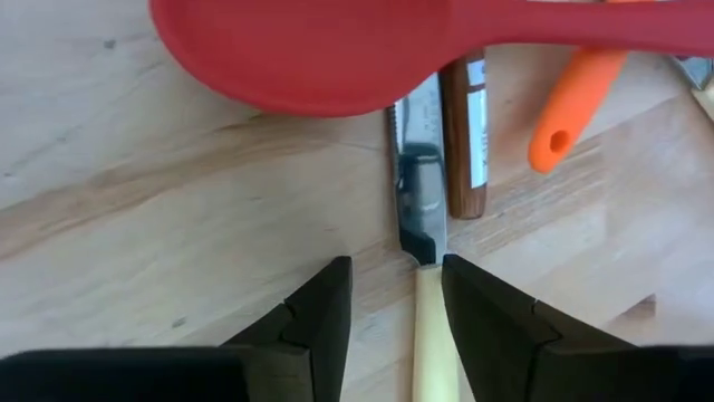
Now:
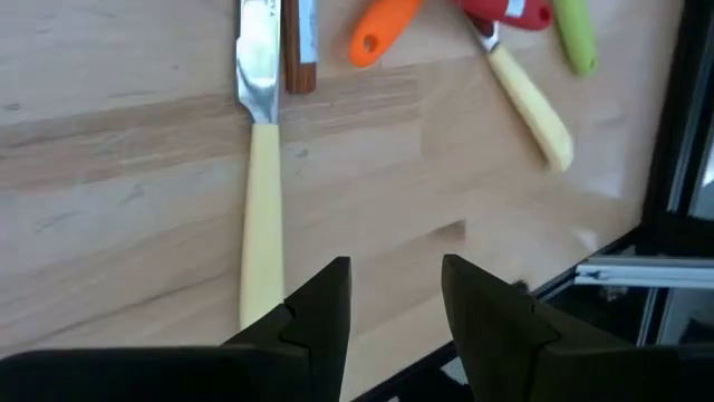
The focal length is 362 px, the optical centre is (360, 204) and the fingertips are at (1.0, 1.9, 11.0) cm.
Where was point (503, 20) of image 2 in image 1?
out of view
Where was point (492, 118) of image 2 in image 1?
[697, 165]
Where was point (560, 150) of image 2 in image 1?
out of view
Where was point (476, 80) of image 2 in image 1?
[678, 124]
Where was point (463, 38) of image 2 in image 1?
[662, 75]
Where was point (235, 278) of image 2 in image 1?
out of view
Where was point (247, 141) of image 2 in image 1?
[411, 284]
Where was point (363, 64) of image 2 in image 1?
[547, 169]
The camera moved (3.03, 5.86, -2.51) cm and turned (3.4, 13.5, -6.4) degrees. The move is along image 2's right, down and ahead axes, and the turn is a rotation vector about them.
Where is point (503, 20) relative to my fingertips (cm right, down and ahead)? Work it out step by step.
Same point in image 1: out of view, so can't triangulate
Depth ≈ 16.8 cm
Right of the camera = (x - centre x) · depth / focal length = (503 - 360) · 16.8 / 362 = 6.6 cm
Down from the camera = (y - centre y) · depth / focal length = (20 - 204) · 16.8 / 362 = -8.5 cm
Offset = (right, down, depth) - fingertips = (6.6, -8.5, 16.8) - (1.0, 1.9, 11.0) = (5.6, -10.4, 5.8) cm
Between the fingers? no
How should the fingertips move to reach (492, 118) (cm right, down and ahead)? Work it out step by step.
Same point in image 1: (697, 165)
Lens distortion: small
Corrected for the turn = (697, 165) rotated by (-3.4, -13.5, 6.4) degrees = (565, 219)
Parallax in y = 219 - 118 = 101 px
Pixels from centre = 219 - 204 = 15 px
Depth = (focal length · move down - pixels from centre · move ahead) / parallax = (362 · 5.86 - 15 · (-2.51)) / 101 = (2121.32 - (-37.65)) / 101 = 2158.97 / 101 = 21.4 cm
Right of the camera = (x - centre x) · depth / focal length = (492 - 360) · 21.4 / 362 = 7.8 cm
Down from the camera = (y - centre y) · depth / focal length = (118 - 204) · 21.4 / 362 = -5.1 cm
Offset = (right, down, depth) - fingertips = (7.8, -5.1, 21.4) - (1.0, 1.9, 11.0) = (6.8, -7.0, 10.4) cm
Between the fingers? no
